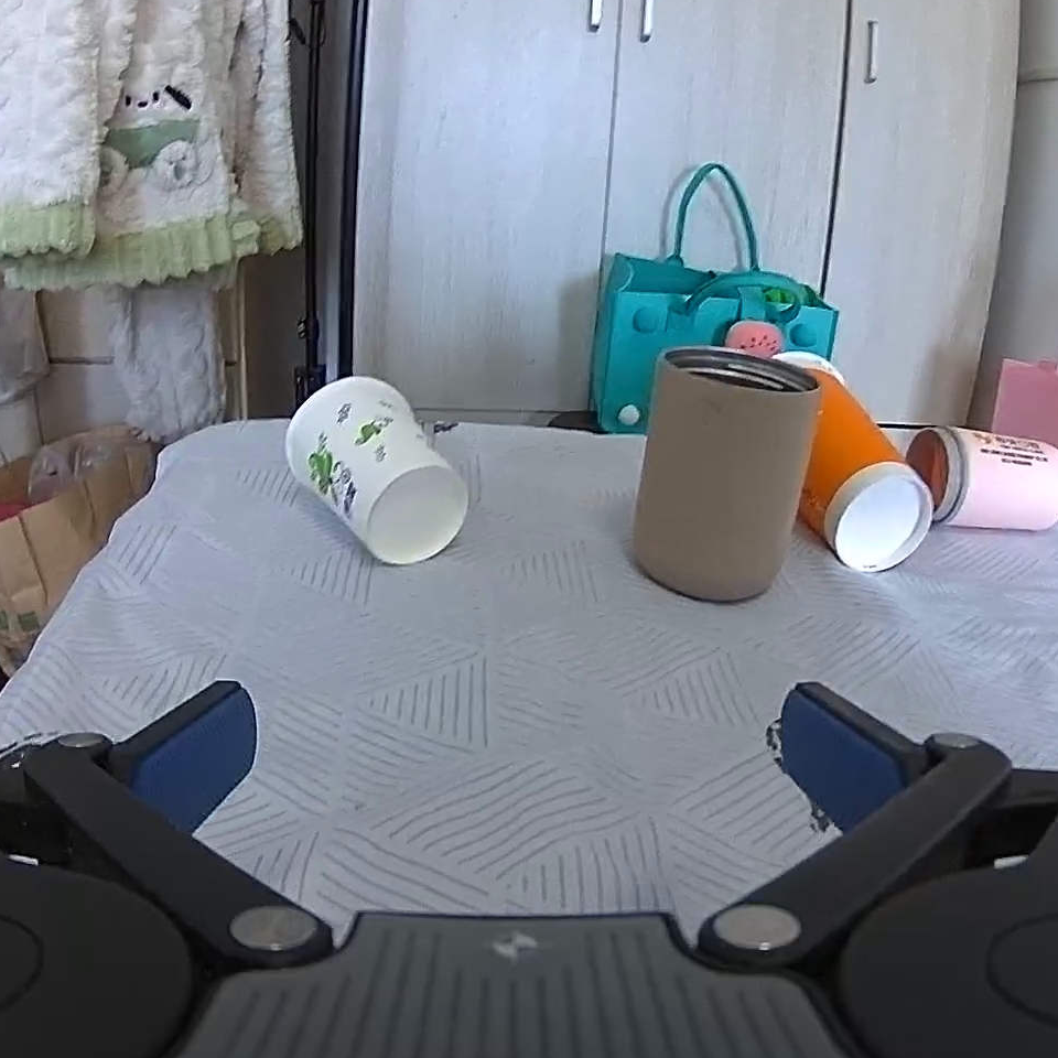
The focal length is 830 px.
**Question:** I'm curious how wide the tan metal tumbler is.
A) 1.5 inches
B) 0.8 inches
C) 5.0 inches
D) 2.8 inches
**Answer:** D) 2.8 inches

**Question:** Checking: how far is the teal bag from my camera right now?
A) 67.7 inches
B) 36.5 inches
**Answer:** B) 36.5 inches

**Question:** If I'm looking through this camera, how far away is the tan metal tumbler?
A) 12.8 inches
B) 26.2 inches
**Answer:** A) 12.8 inches

